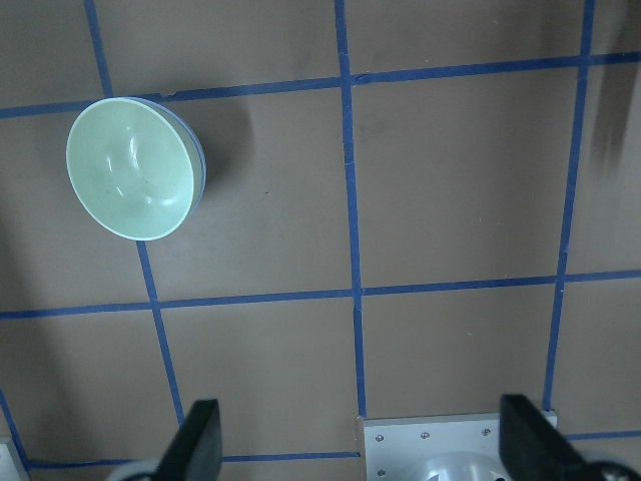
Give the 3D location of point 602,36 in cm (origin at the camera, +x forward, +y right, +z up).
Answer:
(44.7, 27.1, 19.9)

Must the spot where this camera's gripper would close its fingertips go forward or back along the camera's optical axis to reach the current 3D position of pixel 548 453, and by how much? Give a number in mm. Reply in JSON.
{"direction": "back", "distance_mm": 46}

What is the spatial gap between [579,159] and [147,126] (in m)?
0.45

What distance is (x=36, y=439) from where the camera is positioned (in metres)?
0.64

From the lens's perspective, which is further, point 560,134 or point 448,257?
point 448,257

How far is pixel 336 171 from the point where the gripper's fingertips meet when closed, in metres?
0.37

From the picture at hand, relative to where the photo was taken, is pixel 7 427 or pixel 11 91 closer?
pixel 11 91

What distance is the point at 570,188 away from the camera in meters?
0.50

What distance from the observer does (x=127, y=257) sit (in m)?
0.55

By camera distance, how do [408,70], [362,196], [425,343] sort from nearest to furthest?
[408,70]
[362,196]
[425,343]

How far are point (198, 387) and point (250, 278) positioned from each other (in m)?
0.17

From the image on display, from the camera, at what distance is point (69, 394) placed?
24.04 inches

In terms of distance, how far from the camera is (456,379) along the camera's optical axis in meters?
0.59

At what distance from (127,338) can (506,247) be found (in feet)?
1.54

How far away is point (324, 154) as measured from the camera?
1.626 ft

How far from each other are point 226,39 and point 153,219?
0.645 feet

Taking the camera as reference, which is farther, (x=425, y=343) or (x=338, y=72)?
(x=425, y=343)

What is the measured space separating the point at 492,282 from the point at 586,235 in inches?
4.46

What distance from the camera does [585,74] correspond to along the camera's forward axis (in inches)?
18.05

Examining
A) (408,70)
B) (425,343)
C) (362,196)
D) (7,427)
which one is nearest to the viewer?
(408,70)

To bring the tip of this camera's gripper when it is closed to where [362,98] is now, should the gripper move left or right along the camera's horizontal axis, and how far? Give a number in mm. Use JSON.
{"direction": "right", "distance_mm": 29}

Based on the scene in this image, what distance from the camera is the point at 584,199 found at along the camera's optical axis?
1.652 ft

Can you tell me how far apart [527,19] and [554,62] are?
5.0 cm

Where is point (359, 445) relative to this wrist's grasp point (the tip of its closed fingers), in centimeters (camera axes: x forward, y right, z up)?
(47.0, 3.8, -21.8)

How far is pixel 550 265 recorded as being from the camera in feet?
1.75

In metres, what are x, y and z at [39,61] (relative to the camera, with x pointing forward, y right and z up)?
(0.471, -0.288, 0.184)

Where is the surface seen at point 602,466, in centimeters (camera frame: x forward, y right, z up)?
(10.5, 6.4, -5.1)
